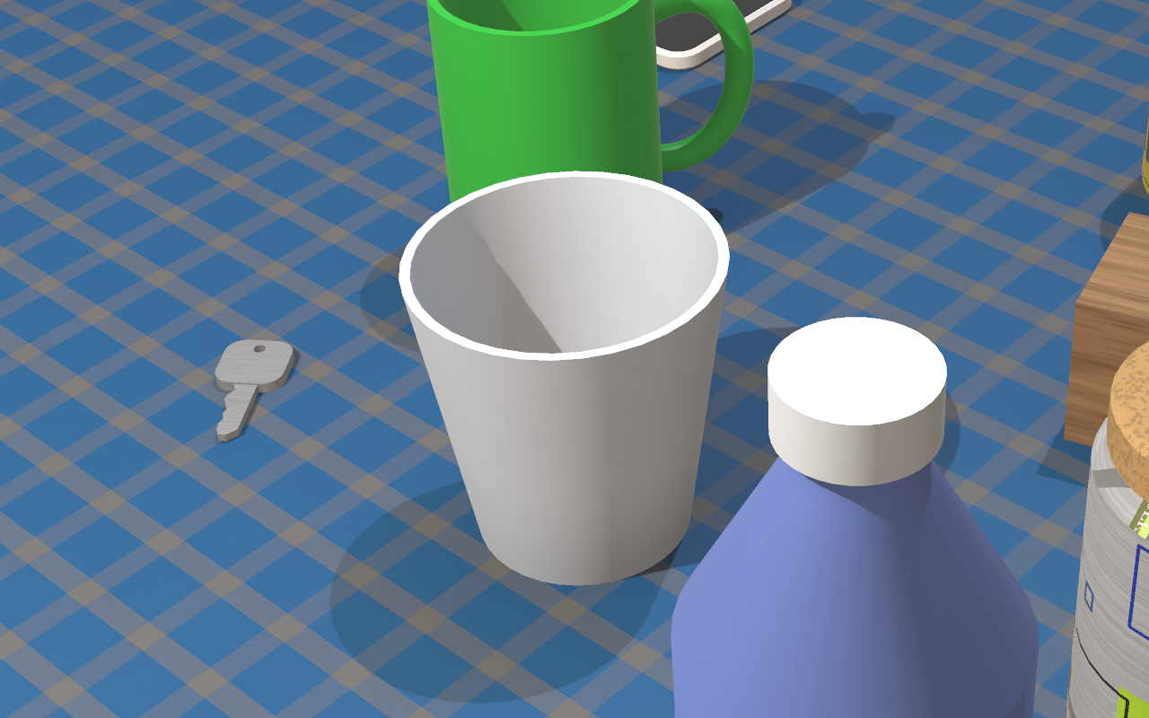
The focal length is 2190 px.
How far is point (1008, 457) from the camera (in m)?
0.656
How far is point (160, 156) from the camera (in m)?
0.827
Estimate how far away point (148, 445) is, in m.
0.688
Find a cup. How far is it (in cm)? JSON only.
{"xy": [573, 423], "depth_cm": 57.5}
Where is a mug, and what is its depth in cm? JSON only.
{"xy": [570, 87], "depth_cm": 68.5}
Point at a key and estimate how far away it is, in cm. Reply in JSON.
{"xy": [249, 379], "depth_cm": 70.6}
